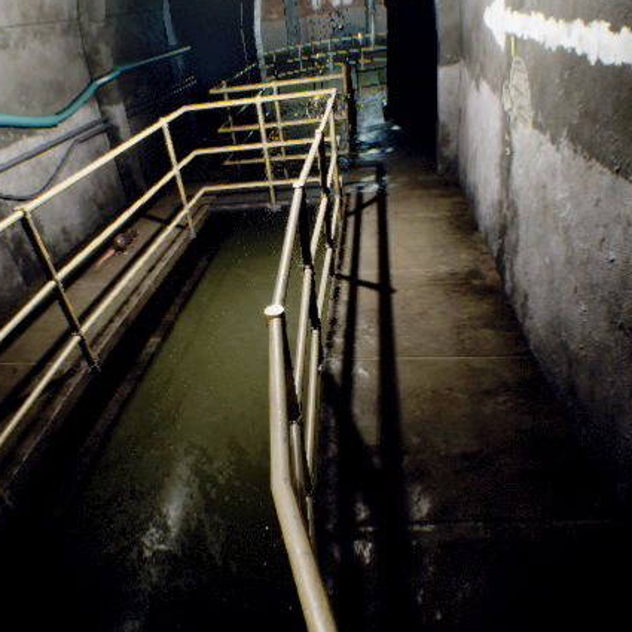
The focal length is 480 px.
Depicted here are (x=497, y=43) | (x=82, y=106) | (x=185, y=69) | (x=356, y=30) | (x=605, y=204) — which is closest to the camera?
(x=605, y=204)

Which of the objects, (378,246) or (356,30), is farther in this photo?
(356,30)

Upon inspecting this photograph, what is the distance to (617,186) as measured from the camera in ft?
6.74

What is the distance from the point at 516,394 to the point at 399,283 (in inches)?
60.0

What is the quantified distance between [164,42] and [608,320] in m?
8.56

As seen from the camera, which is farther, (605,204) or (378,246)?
(378,246)

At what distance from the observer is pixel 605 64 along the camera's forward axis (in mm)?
2048

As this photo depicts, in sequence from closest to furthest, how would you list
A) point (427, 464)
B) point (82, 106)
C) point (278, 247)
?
point (427, 464) → point (82, 106) → point (278, 247)

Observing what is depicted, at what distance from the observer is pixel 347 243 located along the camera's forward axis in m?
4.92

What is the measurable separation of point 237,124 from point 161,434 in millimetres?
10607

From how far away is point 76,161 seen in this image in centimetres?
571

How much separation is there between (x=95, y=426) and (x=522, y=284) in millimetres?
3585

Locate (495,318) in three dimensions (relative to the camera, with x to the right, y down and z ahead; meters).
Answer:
(1.31, 0.03, 3.57)

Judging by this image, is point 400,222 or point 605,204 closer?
point 605,204

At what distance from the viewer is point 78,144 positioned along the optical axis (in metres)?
5.74

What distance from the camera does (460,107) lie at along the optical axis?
18.7ft

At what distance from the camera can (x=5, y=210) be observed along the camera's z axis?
455 centimetres

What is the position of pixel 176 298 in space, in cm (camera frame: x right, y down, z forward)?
(-172, -21, 573)

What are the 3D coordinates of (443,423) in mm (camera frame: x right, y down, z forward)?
(729, 623, 2766)

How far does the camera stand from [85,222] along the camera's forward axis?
586cm

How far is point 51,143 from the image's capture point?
202 inches

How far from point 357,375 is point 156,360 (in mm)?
2618

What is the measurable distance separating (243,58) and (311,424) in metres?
12.0
